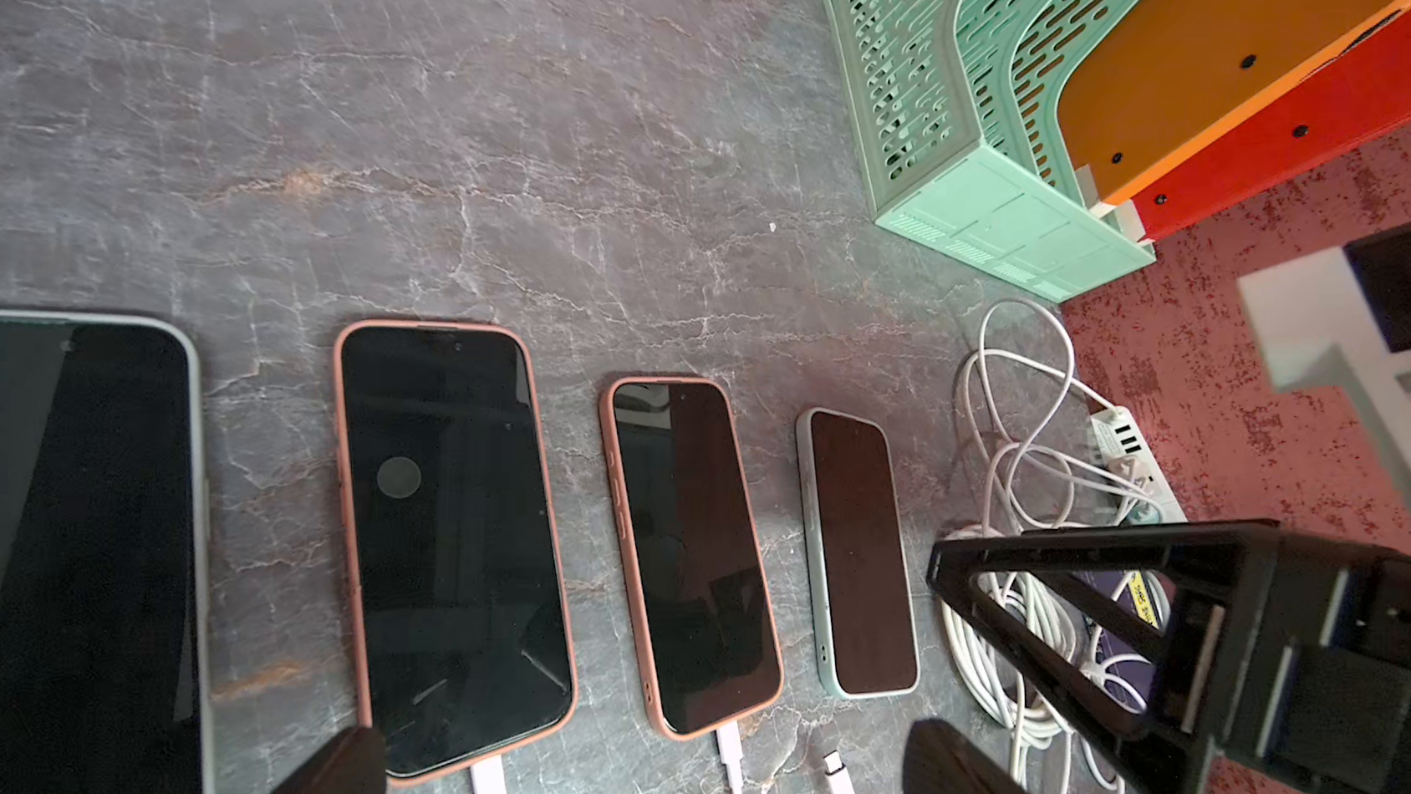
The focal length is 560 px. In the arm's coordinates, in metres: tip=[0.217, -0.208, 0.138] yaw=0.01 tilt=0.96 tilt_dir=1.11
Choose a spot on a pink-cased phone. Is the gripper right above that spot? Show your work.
Pink-cased phone: pixel (418, 324)
Where the gripper would land: (447, 698)
Error right in the picture ≈ -0.027 m
Error up in the picture ≈ 0.126 m
Picture right, in the arm's axes = (cos(yaw), sin(yaw)) = (cos(0.01), sin(0.01)) = (1.000, 0.010)
Picture up, in the arm's axes = (-sin(yaw), cos(yaw)) = (-0.010, 1.000)
Move = error right · picture right + error up · picture up = -0.027 · (1.000, 0.010) + 0.126 · (-0.010, 1.000) = (-0.028, 0.126) m
New position = tip + move = (0.217, -0.208) + (-0.028, 0.126) = (0.189, -0.082) m
Length of the move = √((-0.028)² + 0.126²) = 0.129 m
Lined up (within 0.02 m)? 0.129 ≥ 0.02, so no
